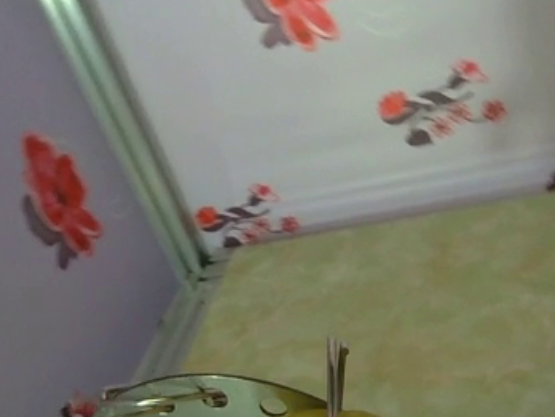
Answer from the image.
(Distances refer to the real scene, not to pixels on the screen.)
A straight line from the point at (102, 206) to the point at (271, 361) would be 238 millimeters long.
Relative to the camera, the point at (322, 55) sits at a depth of 583 millimeters.
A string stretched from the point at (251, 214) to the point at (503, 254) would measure 284 millimeters.
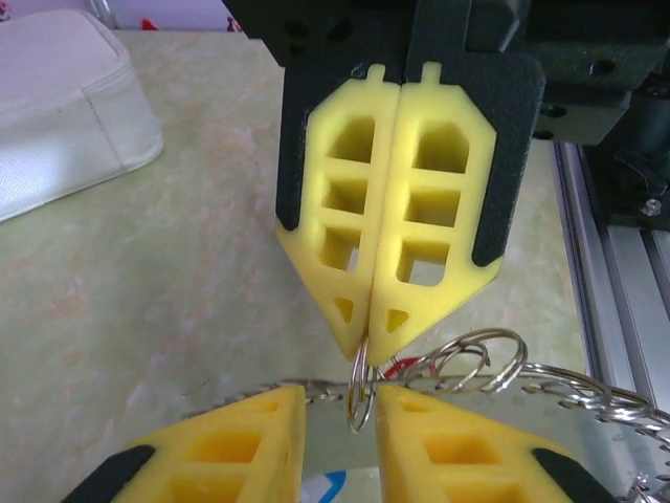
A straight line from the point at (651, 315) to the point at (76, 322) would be 381 millimeters long.
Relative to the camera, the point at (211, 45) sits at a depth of 620 millimeters.
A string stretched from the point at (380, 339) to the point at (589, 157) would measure 350 millimeters.
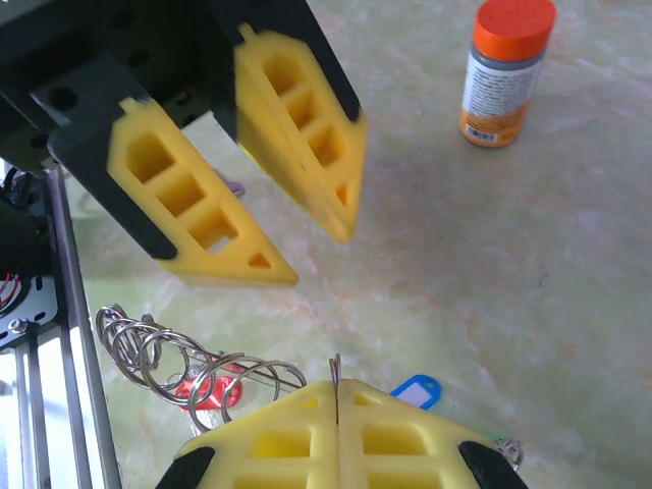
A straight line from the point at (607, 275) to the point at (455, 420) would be 151 millimeters long.
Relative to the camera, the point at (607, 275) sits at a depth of 282 millimeters.
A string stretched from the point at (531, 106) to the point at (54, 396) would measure 481 millimeters.
